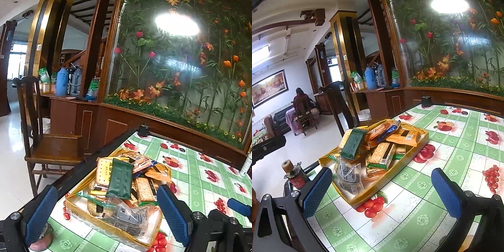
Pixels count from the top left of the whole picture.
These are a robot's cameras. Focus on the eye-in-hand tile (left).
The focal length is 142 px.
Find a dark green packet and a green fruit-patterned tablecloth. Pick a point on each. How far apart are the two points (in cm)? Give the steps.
Dark green packet: at (120, 180), depth ≈ 28.6 cm
Green fruit-patterned tablecloth: at (193, 180), depth ≈ 44.2 cm
Gap across the image ≈ 29.9 cm
Depth gap = 44.2 − 28.6 = 15.6 cm
Total distance = √(gap across the image² + depth gap²) = √(29.9² + 15.6²) = 33.7 cm
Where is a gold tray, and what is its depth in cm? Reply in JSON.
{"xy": [90, 220], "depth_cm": 23.5}
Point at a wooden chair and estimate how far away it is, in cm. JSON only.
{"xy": [49, 139], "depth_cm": 112.5}
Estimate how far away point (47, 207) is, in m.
0.09
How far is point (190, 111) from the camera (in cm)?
124.5
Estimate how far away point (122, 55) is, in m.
1.30
